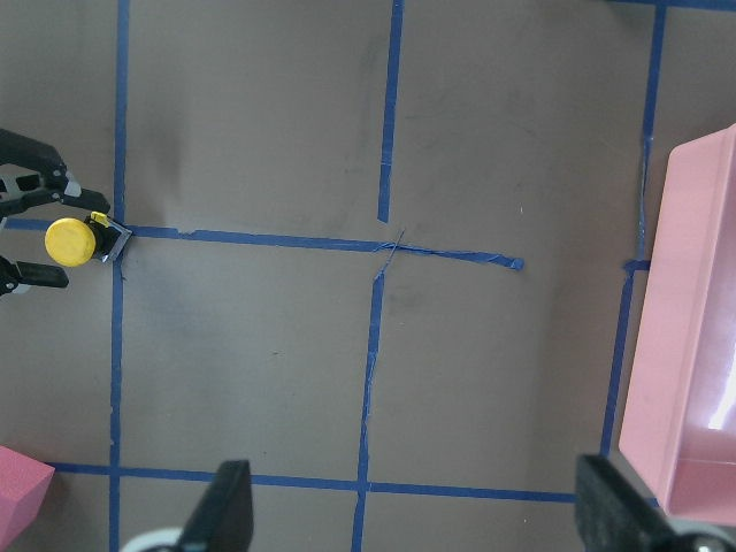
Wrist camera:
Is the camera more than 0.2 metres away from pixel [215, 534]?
no
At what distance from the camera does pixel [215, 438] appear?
0.515 metres
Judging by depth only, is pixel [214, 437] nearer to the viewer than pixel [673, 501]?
no
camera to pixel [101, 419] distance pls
0.512 metres
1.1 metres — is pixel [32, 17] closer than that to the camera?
yes
